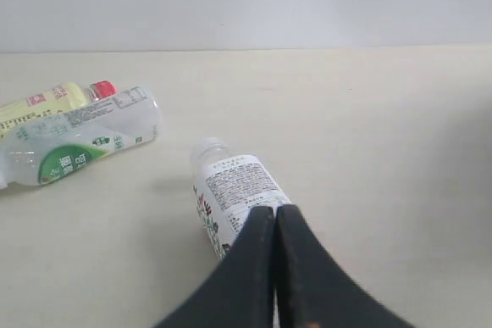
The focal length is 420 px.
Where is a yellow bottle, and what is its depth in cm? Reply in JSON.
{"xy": [46, 101], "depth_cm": 45.3}
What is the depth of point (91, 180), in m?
0.42
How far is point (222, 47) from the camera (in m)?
0.70
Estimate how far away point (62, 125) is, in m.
0.42
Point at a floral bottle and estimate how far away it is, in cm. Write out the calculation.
Position in the image: (224, 188)
Endpoints: (198, 212), (259, 162)
Size in the image = √((259 - 198)² + (212 - 162)²) = 79 px
Actual size ≈ 6.3 cm
Depth = focal length × actual size / size in the image = 420 × 6.3 / 79 = 33.5 cm
